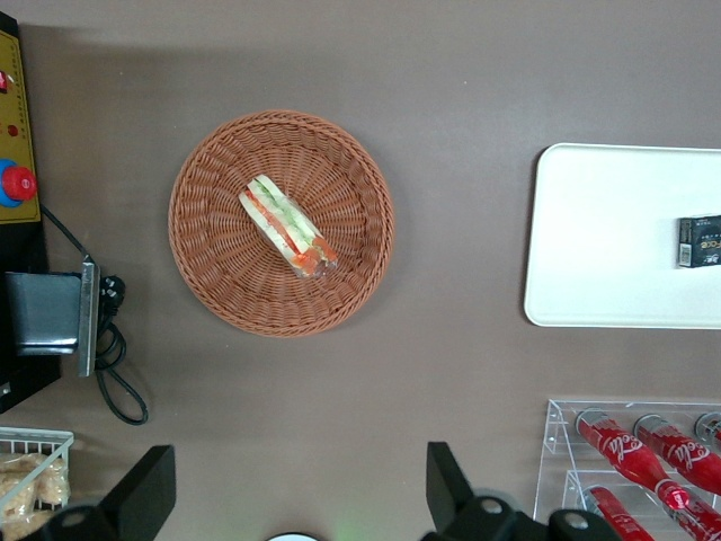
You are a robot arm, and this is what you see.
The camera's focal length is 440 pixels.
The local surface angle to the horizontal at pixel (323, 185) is 1 degree.
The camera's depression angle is 80 degrees.
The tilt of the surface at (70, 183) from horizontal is 0 degrees.
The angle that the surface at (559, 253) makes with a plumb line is 89 degrees.
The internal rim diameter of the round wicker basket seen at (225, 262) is 272 mm.
